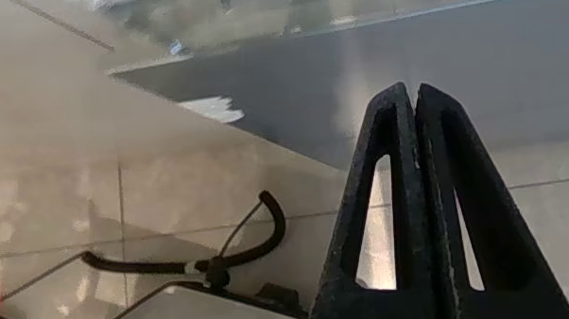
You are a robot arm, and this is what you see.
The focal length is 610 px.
Question: Depth of the spot at pixel (x=162, y=205) from the viewer? A rough figure will do.
Answer: 1.3 metres

Question: Tell me the distance from the viewpoint to the spot at pixel (x=155, y=180). A rough figure will do.
Answer: 1.3 metres

Question: Based on this photo, what's the distance between the spot at pixel (x=155, y=180) and the spot at pixel (x=403, y=68)? A rough figure will do.
Answer: 0.9 metres

